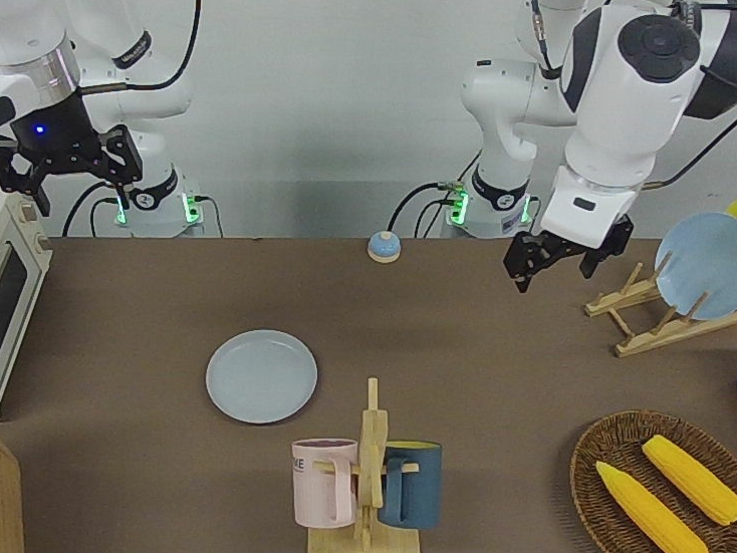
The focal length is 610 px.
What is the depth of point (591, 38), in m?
0.591
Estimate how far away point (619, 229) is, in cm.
74.5
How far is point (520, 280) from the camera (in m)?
0.787
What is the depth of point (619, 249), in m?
0.774
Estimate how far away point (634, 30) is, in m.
0.527
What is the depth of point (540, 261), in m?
0.756
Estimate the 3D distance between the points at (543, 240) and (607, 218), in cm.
11.6
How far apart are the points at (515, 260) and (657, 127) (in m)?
0.227
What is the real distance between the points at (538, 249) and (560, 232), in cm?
14.1
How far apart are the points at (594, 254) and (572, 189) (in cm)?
15.7
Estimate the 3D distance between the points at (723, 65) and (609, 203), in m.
0.154
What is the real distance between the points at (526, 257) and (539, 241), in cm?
2.3
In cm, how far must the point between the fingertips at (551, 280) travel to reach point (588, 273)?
4.7
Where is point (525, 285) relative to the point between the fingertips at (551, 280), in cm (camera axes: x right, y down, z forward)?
-4.3, 1.0, -2.7
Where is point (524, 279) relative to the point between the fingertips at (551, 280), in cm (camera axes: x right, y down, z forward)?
-4.7, 0.3, -3.4
